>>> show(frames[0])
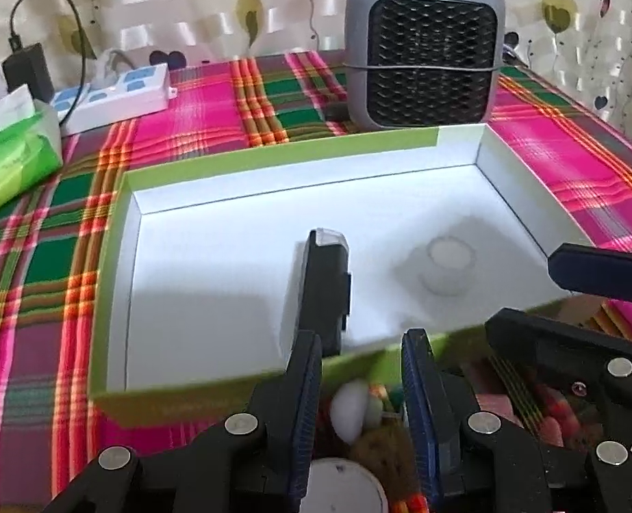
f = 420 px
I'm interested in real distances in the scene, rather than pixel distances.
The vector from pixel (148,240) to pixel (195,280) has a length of 5 cm.
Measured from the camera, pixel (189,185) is 25 cm away.
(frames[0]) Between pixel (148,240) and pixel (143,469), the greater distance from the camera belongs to pixel (148,240).
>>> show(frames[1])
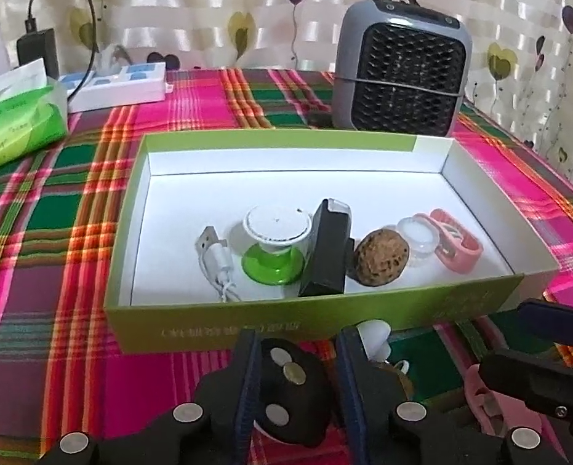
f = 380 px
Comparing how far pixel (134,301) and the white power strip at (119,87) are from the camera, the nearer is pixel (134,301).
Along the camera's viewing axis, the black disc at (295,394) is 13 cm out.
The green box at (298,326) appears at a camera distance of 16 cm.
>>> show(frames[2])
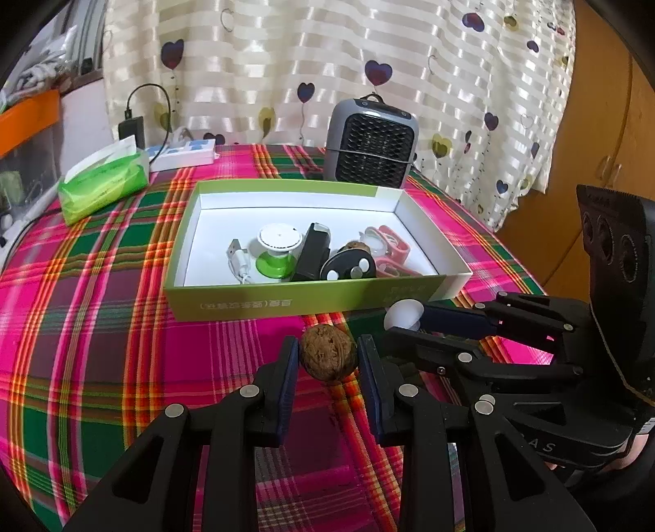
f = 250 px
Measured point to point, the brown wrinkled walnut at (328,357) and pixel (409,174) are 49 cm apart.
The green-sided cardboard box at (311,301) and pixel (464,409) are 12 cm apart.
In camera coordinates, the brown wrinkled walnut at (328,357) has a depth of 11 cm.
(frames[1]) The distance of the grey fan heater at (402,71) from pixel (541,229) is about 18 cm.
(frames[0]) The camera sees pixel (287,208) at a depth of 26 cm.
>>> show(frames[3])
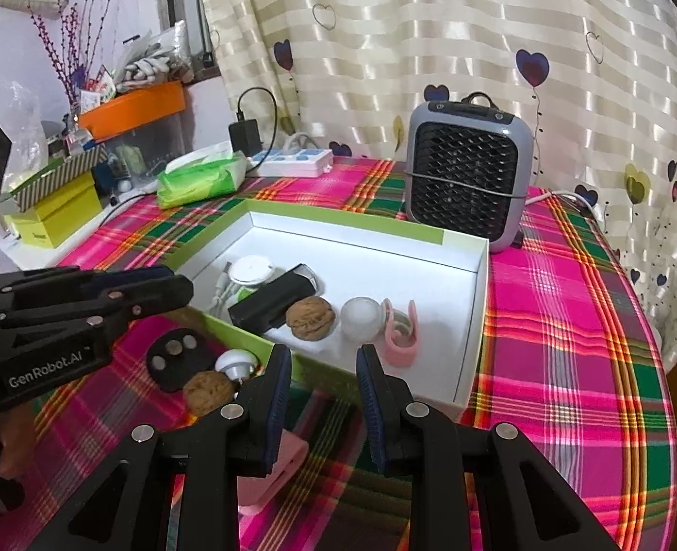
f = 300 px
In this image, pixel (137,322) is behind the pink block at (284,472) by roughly 10 cm.
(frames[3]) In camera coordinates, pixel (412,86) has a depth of 39 cm.
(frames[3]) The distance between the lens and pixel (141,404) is 16 cm.
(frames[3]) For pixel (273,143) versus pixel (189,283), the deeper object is pixel (273,143).
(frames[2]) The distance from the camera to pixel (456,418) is 6 cm.
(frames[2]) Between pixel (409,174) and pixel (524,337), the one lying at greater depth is pixel (409,174).
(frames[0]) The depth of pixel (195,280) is 22 cm.
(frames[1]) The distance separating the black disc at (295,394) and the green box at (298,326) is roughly 3 cm.
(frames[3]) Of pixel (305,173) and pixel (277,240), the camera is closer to pixel (277,240).
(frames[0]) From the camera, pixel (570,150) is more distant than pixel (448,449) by 24 cm.
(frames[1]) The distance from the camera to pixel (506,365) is 12 cm.
